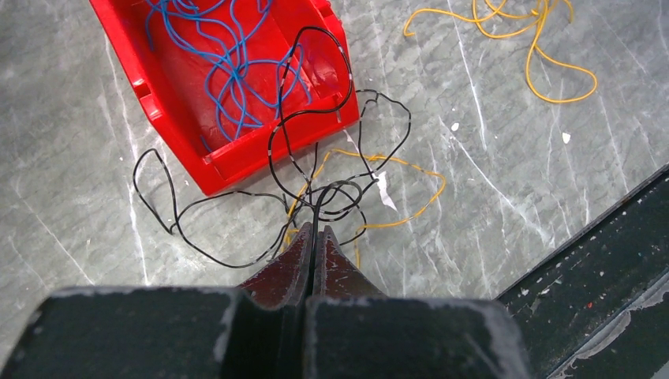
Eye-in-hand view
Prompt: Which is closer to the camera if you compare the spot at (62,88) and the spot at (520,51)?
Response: The spot at (62,88)

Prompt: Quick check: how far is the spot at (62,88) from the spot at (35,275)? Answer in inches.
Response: 5.3 inches

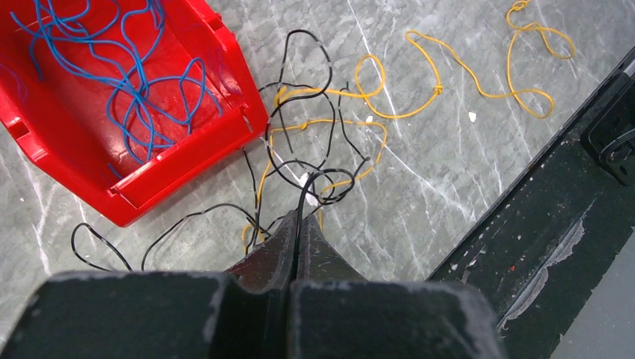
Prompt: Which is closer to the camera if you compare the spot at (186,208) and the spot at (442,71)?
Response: The spot at (186,208)

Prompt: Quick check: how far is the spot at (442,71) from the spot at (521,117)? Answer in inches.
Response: 3.7 inches

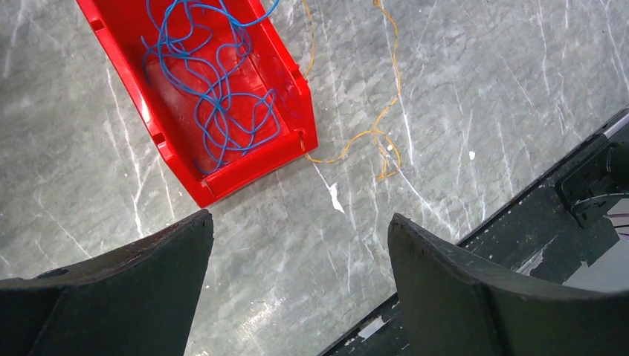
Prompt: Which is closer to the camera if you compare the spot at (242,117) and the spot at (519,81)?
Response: The spot at (242,117)

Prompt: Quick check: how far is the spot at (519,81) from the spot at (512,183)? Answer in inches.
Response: 5.2 inches

